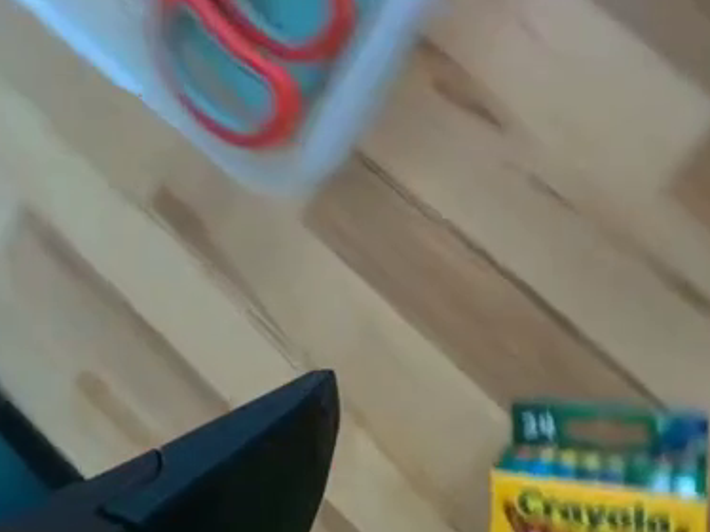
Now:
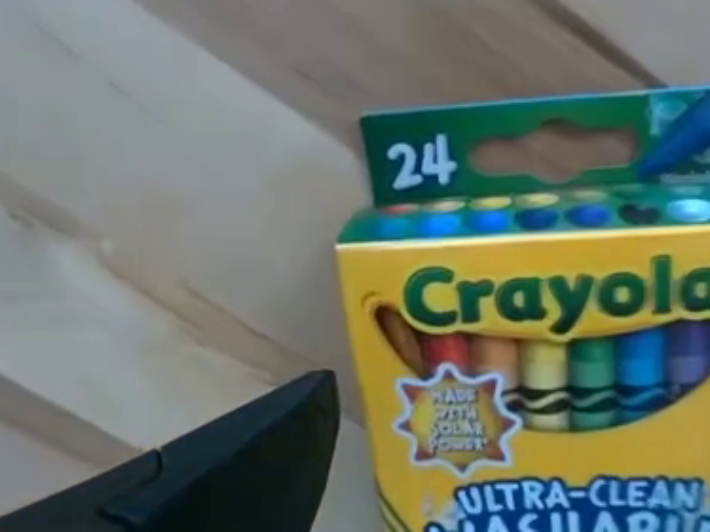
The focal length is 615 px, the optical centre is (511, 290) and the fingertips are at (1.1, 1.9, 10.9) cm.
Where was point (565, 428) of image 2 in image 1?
out of view
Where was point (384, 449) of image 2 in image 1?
out of view
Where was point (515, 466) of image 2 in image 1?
out of view
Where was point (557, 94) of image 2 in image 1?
[612, 400]
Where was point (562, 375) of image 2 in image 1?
out of view
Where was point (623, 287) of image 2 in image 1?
[620, 516]
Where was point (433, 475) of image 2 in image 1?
out of view
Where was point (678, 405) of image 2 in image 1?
out of view
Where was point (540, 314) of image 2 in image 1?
[579, 521]
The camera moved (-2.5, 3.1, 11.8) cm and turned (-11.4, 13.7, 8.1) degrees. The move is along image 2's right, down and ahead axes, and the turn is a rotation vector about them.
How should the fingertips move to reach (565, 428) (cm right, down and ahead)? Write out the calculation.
Match in image 1: out of view, so can't triangulate
Depth by eye ≈ 10.2 cm
Right of the camera = (x − centre x) × depth ÷ focal length = (565 − 511) × 10.2 ÷ 615 = 0.9 cm
Down from the camera = (y − centre y) × depth ÷ focal length = (428 − 290) × 10.2 ÷ 615 = 2.3 cm
From the fingertips = (right, down, depth) − fingertips = (0.9, 2.3, 10.2) − (1.1, 1.9, 10.9) = (-0.2, 0.4, -0.7) cm
Would closing now pinch that exact spot? yes
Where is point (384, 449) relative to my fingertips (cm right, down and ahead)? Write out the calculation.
Match in image 1: out of view, so can't triangulate
Depth by eye ≈ 10.4 cm
Right of the camera = (x − centre x) × depth ÷ focal length = (384 − 511) × 10.4 ÷ 615 = -2.1 cm
Down from the camera = (y − centre y) × depth ÷ focal length = (449 − 290) × 10.4 ÷ 615 = 2.7 cm
From the fingertips = (right, down, depth) − fingertips = (-2.1, 2.7, 10.4) − (1.1, 1.9, 10.9) = (-3.2, 0.8, -0.5) cm
Would closing now pinch that exact spot? maybe
